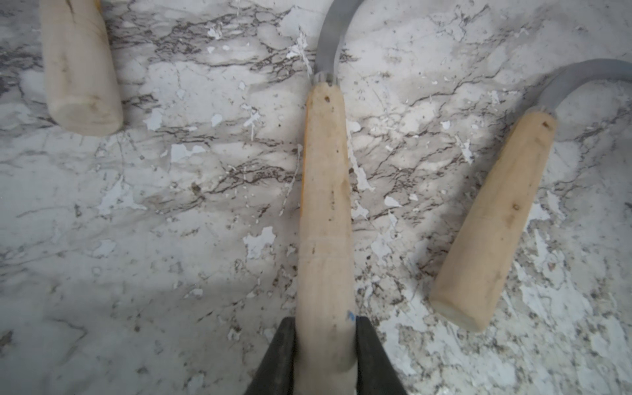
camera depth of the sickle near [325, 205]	94 millimeters
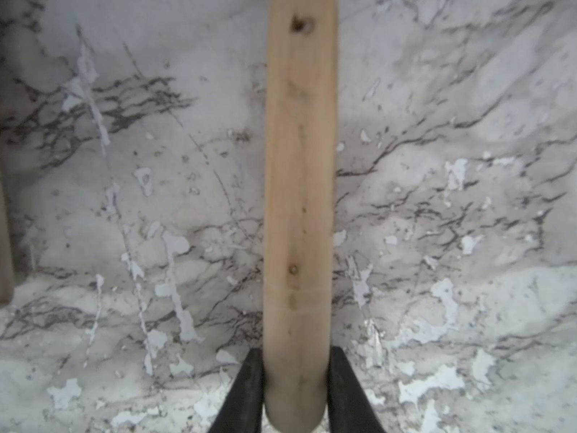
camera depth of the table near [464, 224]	91 millimeters
